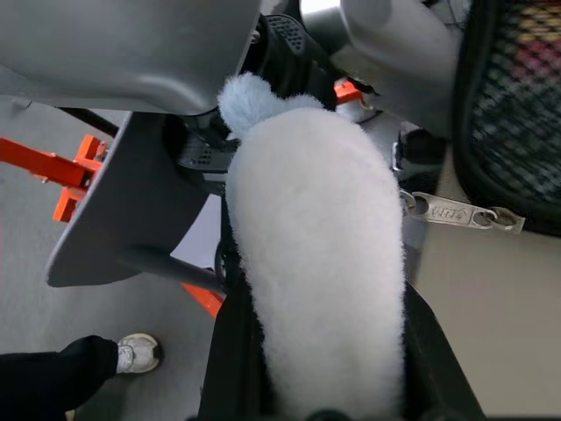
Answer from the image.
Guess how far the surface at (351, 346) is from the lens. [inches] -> 2.4 in.
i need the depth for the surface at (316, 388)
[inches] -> 2.4 in.
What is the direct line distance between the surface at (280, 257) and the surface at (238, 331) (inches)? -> 0.7 in.
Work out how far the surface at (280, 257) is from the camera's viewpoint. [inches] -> 2.5 in.
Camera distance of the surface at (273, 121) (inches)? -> 2.7 in.
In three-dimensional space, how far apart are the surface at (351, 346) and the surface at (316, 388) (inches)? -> 0.4 in.
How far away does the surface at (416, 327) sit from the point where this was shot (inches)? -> 2.6 in.
